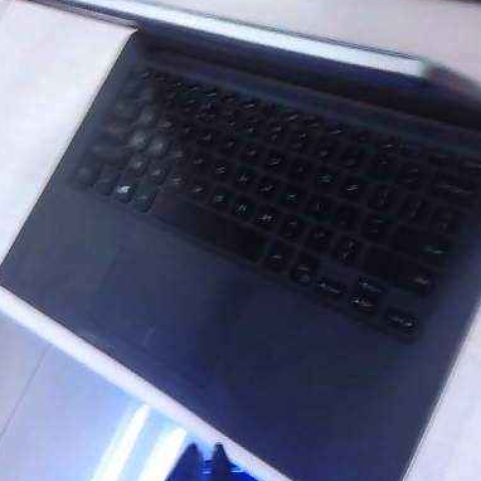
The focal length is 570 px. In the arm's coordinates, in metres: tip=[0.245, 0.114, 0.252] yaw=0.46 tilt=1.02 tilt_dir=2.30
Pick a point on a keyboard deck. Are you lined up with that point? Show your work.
Keyboard deck: pixel (348, 212)
Going straight down, the gripper lands at: (426, 479)
Error right in the image ~ -0.028 m
Error up in the image ~ 0.141 m
Image right, in the arm's axes = (cos(yaw), sin(yaw)) = (cos(0.46), sin(0.46)) = (0.896, 0.444)
Image up, in the arm's axes = (-sin(yaw), cos(yaw)) = (-0.444, 0.896)
Move = error right * image right + error up * image up = -0.028 * (0.896, 0.444) + 0.141 * (-0.444, 0.896) = (-0.088, 0.114) m
Target = tip + move = (0.245, 0.114) + (-0.088, 0.114) = (0.157, 0.228) m
Length of the move = sqrt((-0.088)**2 + 0.114**2) = 0.144 m
Lined up (within 0.02 m)? 0.144 >= 0.02, so no
